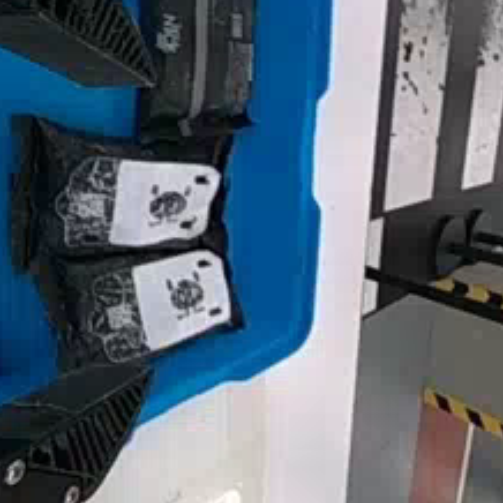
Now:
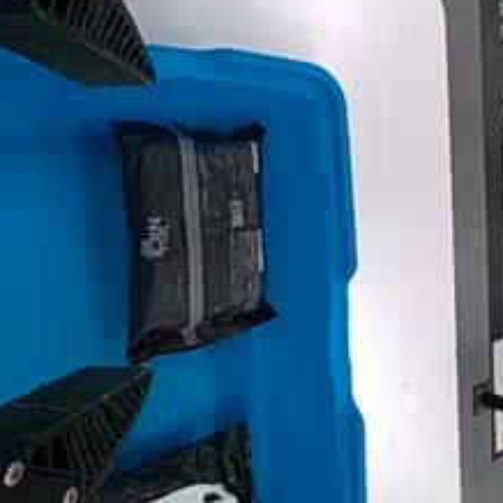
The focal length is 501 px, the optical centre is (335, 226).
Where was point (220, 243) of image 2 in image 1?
[221, 49]
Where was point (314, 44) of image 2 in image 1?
out of view
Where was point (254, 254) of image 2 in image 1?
[246, 66]
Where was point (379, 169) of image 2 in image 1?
hidden
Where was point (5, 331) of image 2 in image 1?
[34, 101]
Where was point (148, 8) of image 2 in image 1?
out of view
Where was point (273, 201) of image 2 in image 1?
[258, 23]
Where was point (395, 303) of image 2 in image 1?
[332, 138]
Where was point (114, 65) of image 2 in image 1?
on the gripper
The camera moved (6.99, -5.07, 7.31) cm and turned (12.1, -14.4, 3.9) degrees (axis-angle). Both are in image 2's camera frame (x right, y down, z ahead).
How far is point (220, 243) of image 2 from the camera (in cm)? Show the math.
Same point in image 1: (221, 49)
Lens distortion: small
With the camera's turn undone = (221, 49) rotated by (-12.1, 14.4, -3.9) degrees = (344, 168)
Disparity in x = 344 − 220 = 124 px
Pixels from centre = 344 − 335 = 9 px
Depth = (focal length × move right − pixels from centre × move ahead) ÷ disparity = (501 × 6.99 − 9 × 7.31) ÷ 124 = (3501.99 − 65.79) ÷ 124 = 3436.2 ÷ 124 = 27.7 cm
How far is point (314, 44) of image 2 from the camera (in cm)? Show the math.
Same point in image 1: out of view, so can't triangulate
Estimated depth ≈ 36.5 cm
